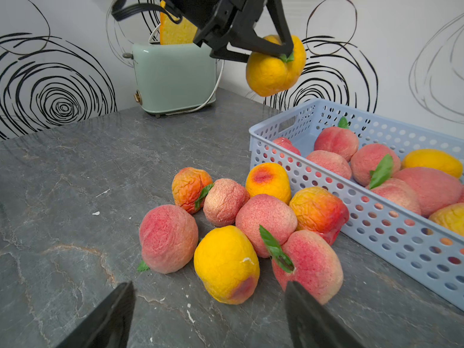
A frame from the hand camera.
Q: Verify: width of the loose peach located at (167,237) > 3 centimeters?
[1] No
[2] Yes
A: [2] Yes
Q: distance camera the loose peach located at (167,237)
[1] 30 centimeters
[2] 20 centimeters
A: [2] 20 centimeters
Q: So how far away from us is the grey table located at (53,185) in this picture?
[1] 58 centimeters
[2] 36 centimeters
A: [2] 36 centimeters
